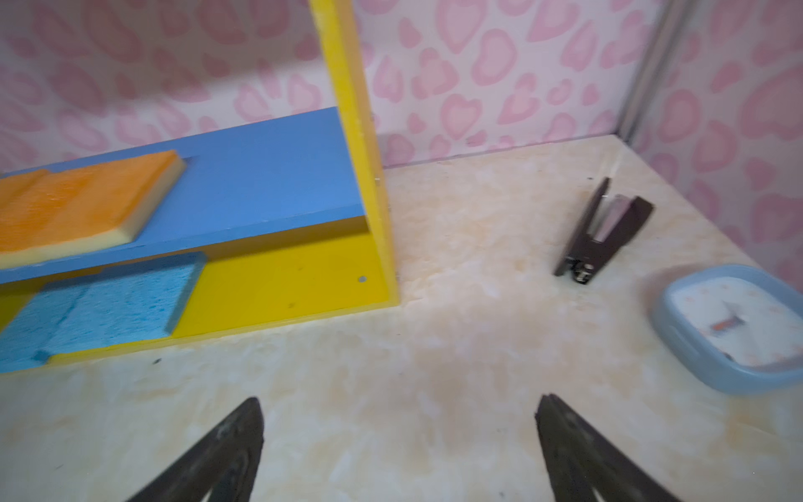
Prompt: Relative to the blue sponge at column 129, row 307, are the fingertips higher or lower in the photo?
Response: lower

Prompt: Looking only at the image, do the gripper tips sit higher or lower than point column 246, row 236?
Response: lower

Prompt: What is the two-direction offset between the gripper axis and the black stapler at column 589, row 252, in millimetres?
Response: 210 millimetres right, 49 millimetres down

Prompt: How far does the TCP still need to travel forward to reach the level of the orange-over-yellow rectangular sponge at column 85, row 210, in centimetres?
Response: 17.2 centimetres

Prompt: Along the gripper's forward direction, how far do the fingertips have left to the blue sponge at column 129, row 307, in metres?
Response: 0.227 metres

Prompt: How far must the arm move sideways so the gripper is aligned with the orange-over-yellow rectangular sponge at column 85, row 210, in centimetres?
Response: 26.7 centimetres left

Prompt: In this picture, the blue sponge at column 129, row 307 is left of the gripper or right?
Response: left

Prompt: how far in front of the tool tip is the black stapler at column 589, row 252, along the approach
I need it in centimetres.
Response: 20.9 centimetres

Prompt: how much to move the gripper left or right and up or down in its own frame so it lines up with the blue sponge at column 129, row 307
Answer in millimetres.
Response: 334 millimetres left, 129 millimetres down

